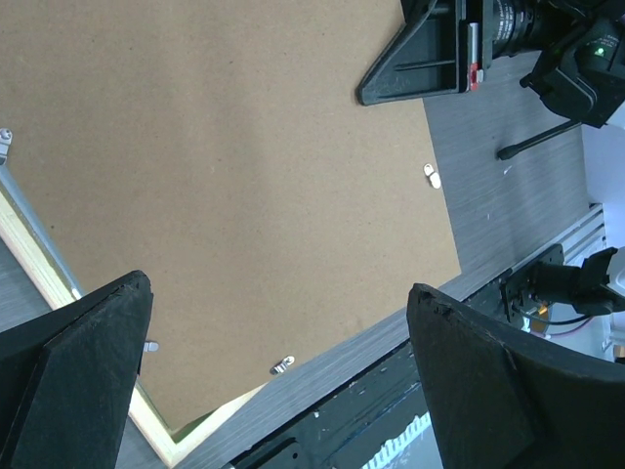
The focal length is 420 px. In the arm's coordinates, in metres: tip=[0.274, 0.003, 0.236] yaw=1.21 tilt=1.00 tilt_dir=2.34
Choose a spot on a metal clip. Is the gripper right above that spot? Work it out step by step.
Metal clip: pixel (4, 134)
Spot straight below the gripper: (139, 258)
Error right in the picture ≈ -0.084 m
Error up in the picture ≈ 0.084 m
Picture right, in the arm's axes = (cos(yaw), sin(yaw)) = (cos(1.21), sin(1.21)) = (0.353, 0.936)
Picture up, in the arm's axes = (-sin(yaw), cos(yaw)) = (-0.936, 0.353)
Move = error right * picture right + error up * picture up = -0.084 * (0.353, 0.936) + 0.084 * (-0.936, 0.353) = (-0.108, -0.049) m
Goal = tip + move = (0.274, 0.003) + (-0.108, -0.049) = (0.166, -0.046) m
Length of the move = sqrt((-0.108)^2 + (-0.049)^2) = 0.119 m
Lined up (within 0.02 m)? 0.119 >= 0.02, so no
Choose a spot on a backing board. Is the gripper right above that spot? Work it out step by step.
Backing board: pixel (205, 158)
Spot straight below the gripper: (139, 258)
Error right in the picture ≈ 0.042 m
Error up in the picture ≈ 0.073 m
Picture right, in the arm's axes = (cos(yaw), sin(yaw)) = (cos(1.21), sin(1.21)) = (0.353, 0.936)
Picture up, in the arm's axes = (-sin(yaw), cos(yaw)) = (-0.936, 0.353)
Move = error right * picture right + error up * picture up = 0.042 * (0.353, 0.936) + 0.073 * (-0.936, 0.353) = (-0.054, 0.065) m
Goal = tip + move = (0.274, 0.003) + (-0.054, 0.065) = (0.220, 0.068) m
Length of the move = sqrt((-0.054)^2 + 0.065^2) = 0.085 m
Lined up (within 0.02 m)? 0.085 >= 0.02, so no
